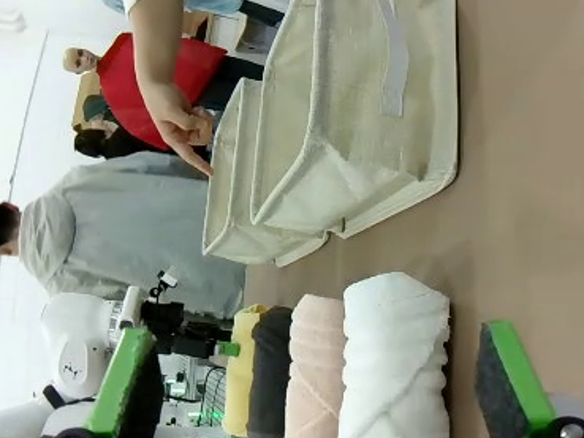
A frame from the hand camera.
Which object lies further away from the lens, the spot at pixel 299,354 or the spot at pixel 56,350? Reply in plain English.
The spot at pixel 56,350, I'd say.
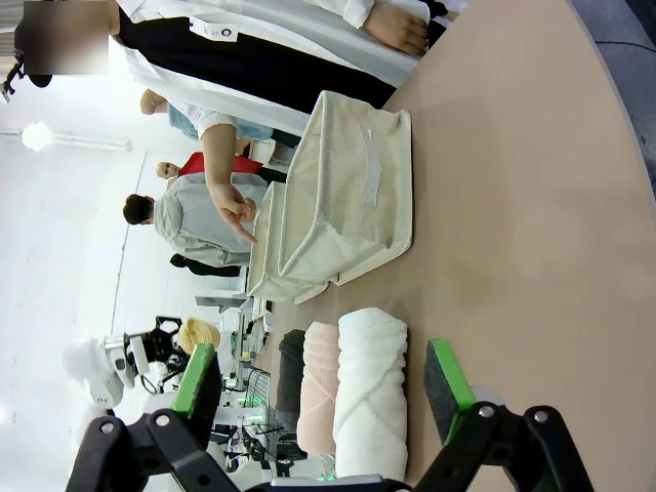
Which object lies further away from the lens, the spot at pixel 572,243 or the spot at pixel 481,75? Reply in plain English.
The spot at pixel 481,75, I'd say.
